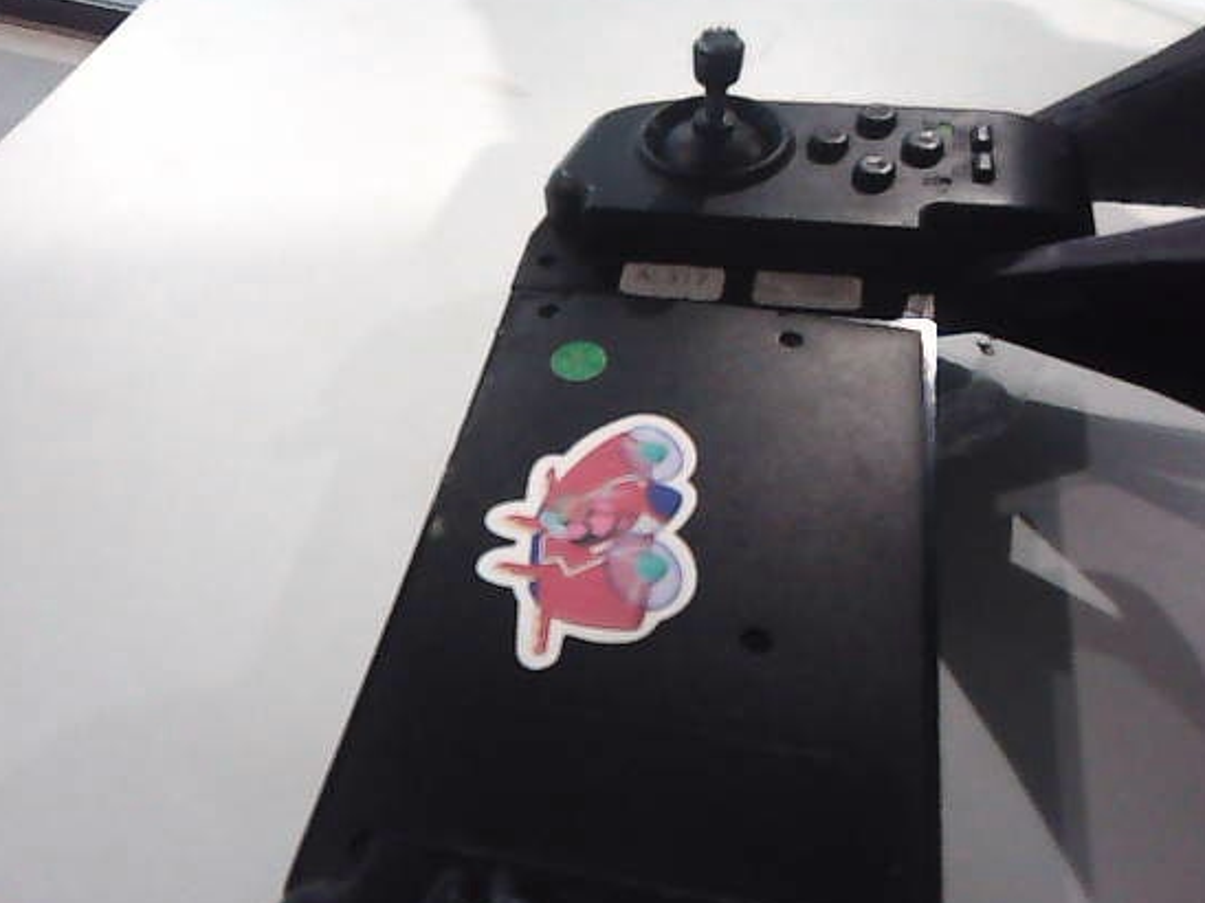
true width of the glossy paper sticker = 3.5 centimetres.
the glossy paper sticker distance from lens = 15.4 centimetres.
